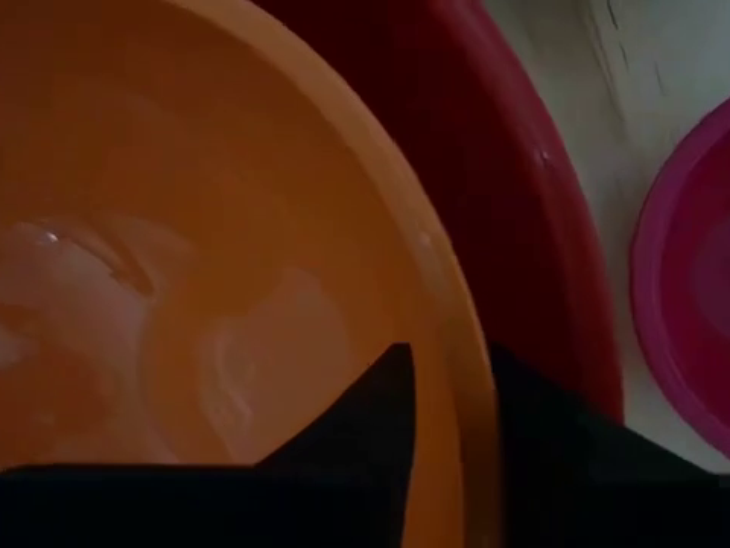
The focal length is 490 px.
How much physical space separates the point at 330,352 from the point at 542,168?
76 millimetres

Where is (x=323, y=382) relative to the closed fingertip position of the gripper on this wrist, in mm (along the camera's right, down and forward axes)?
(-28, 10, 26)

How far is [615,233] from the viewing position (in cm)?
17.1

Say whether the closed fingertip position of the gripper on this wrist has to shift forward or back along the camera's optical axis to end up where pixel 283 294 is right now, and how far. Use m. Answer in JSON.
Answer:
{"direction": "forward", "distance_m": 0.029}

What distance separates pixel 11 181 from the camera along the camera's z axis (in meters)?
0.141

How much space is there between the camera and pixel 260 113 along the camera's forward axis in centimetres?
11.5

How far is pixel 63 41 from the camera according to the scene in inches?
4.73

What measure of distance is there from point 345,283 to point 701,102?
0.465ft

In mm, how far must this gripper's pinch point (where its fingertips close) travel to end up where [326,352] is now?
37

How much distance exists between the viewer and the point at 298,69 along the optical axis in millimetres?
89

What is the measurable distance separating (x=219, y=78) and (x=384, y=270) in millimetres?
57

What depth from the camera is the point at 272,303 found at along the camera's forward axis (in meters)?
0.138

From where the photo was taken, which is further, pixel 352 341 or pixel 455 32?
pixel 352 341

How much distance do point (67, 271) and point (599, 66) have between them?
18.7 centimetres

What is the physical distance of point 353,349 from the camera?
129 mm

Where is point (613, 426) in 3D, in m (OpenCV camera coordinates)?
(0.034, 0.021, 0.065)

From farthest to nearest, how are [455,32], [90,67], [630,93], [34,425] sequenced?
1. [630,93]
2. [34,425]
3. [90,67]
4. [455,32]

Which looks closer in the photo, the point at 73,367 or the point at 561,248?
the point at 561,248

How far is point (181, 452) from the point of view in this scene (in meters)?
0.144

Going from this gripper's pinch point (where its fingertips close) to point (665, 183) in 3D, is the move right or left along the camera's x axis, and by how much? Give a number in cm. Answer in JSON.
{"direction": "right", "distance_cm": 6.1}

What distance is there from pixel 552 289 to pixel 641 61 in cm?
13.3

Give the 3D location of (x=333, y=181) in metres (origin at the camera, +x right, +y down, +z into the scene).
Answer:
(-0.007, -0.021, 0.114)

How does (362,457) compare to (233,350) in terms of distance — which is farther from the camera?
(233,350)

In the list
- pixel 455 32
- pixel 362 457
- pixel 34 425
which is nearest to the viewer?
pixel 362 457

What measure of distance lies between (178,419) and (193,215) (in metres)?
0.059

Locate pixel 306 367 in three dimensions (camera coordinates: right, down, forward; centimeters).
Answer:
(-1.6, 2.6, 13.6)

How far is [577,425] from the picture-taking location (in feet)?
0.227
